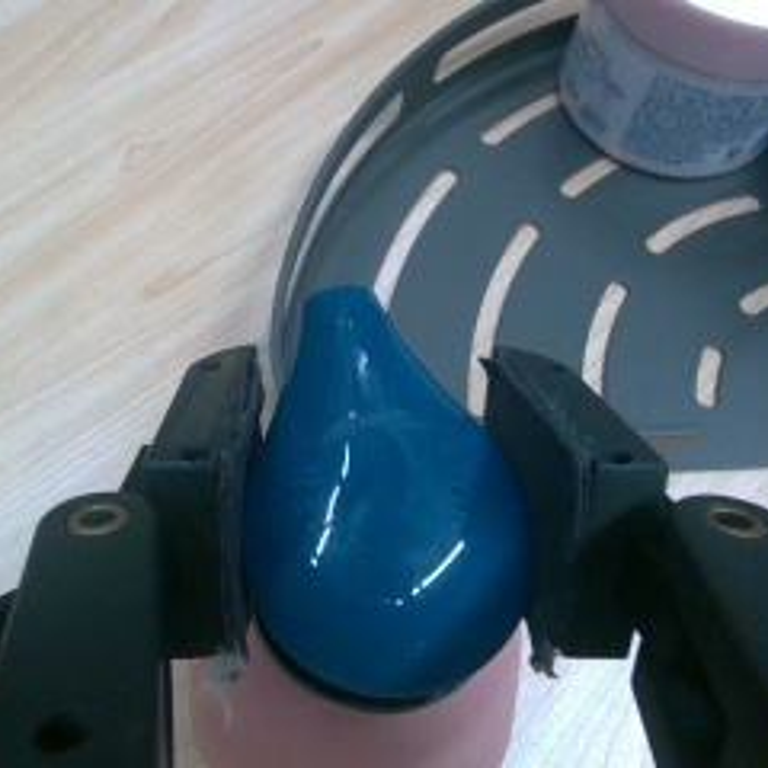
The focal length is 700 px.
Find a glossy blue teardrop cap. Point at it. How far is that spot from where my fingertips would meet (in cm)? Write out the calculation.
Where the fingertips would meet: pixel (369, 430), depth ≈ 11.4 cm
Glossy blue teardrop cap: pixel (388, 529), depth ≈ 8.6 cm
Ahead = object depth - fingertip depth = 8.6 - 11.4 = -2.8 cm
Right of the fingertips ≈ 0.0 cm
Down from the fingertips ≈ 1.0 cm
Distance = sqrt(ahead^2 + right^2 + down^2) = sqrt((-2.8)^2 + 0.0^2 + 1.0^2) = 3.0 cm
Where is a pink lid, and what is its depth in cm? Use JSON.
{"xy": [731, 49], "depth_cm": 22.8}
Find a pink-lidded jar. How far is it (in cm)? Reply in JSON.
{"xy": [689, 72], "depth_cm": 24.0}
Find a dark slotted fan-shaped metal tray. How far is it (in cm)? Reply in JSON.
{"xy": [472, 212], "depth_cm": 27.5}
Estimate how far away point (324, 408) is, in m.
0.096
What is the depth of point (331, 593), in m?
0.084
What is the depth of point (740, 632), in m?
0.056
